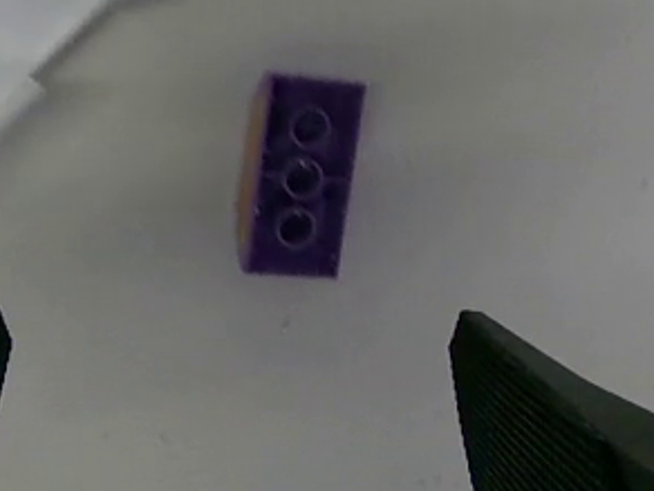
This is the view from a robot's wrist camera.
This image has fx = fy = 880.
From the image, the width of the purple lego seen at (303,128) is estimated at 0.033 meters.
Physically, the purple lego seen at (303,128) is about 0.062 meters in length.
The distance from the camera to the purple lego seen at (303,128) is 0.275 meters.
